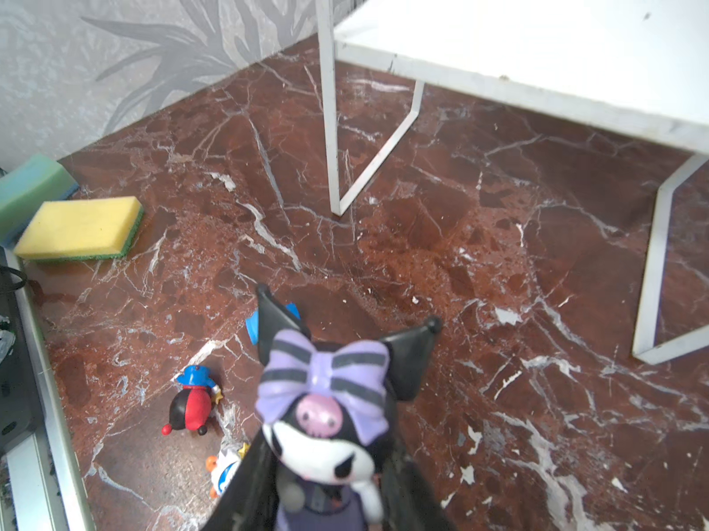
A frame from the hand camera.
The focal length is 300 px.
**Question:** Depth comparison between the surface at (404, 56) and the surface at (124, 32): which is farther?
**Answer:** I think the surface at (124, 32).

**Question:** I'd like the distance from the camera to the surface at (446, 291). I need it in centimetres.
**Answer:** I'd say 29.0 cm.

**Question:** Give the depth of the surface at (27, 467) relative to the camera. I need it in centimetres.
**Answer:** 20.6 cm.

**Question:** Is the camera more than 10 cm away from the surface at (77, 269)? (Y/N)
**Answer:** Y

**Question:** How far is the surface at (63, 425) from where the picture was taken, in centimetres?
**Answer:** Looks like 22.2 cm.

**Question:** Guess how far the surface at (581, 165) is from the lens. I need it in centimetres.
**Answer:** It's about 37.6 cm away.

